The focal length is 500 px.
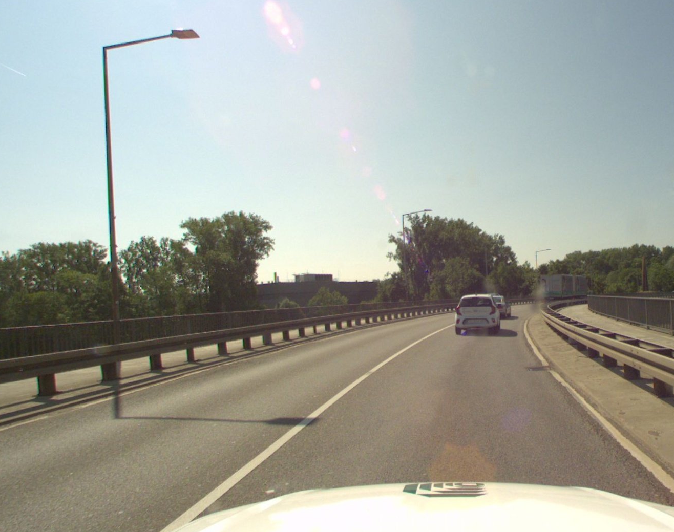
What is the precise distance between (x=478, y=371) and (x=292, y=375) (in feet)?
12.0

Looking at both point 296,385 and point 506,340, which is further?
point 506,340

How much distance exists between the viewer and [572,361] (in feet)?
30.5

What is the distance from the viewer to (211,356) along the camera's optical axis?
13.6 meters

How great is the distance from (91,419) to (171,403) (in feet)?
3.58

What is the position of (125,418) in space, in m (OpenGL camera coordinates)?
(-2.66, -1.98, -7.07)

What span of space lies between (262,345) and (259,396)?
8.02 meters

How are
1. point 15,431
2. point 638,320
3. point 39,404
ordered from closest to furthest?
1. point 15,431
2. point 39,404
3. point 638,320

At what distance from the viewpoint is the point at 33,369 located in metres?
8.31

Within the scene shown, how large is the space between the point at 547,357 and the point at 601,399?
466 centimetres

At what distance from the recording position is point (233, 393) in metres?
8.38

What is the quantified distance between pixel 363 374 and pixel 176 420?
3846mm

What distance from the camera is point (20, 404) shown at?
806cm

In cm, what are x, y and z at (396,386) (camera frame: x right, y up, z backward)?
(103, -199, -814)

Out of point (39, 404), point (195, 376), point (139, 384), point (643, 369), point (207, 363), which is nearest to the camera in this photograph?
point (643, 369)

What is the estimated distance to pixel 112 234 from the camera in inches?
595

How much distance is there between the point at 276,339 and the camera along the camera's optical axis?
1779 cm

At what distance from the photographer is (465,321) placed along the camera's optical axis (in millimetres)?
17212

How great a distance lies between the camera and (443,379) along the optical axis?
8.52m

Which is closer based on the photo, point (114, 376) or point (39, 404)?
point (39, 404)

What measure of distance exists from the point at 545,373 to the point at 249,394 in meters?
5.20

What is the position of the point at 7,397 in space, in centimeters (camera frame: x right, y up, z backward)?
(-498, -205, -886)

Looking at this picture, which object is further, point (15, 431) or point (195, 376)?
point (195, 376)
